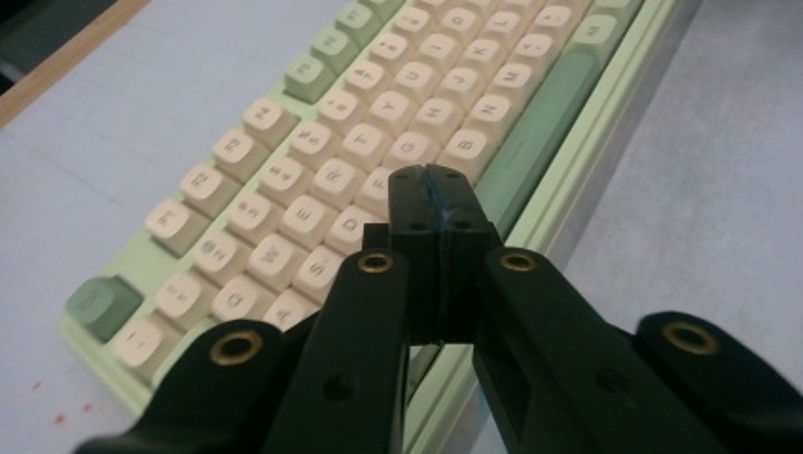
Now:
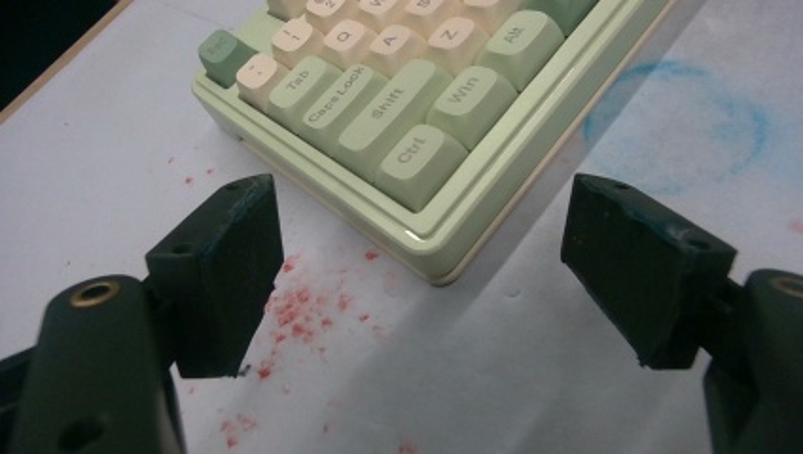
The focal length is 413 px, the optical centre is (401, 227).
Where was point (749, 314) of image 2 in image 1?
on the gripper
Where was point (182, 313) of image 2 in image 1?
on the gripper
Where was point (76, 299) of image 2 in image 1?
on the gripper
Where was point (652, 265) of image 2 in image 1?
on the gripper
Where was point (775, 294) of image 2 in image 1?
on the gripper
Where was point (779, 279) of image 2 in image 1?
on the gripper
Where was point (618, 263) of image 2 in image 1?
on the gripper
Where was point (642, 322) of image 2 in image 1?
on the gripper
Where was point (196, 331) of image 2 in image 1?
on the gripper
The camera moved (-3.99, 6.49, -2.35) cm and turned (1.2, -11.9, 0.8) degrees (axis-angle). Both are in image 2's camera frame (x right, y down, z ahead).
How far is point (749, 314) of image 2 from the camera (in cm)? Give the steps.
In image 1: it moves with the camera, so can't triangulate
Depth ≈ 6.7 cm
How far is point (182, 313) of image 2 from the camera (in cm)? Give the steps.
In image 1: it moves with the camera, so can't triangulate
Depth ≈ 7.5 cm
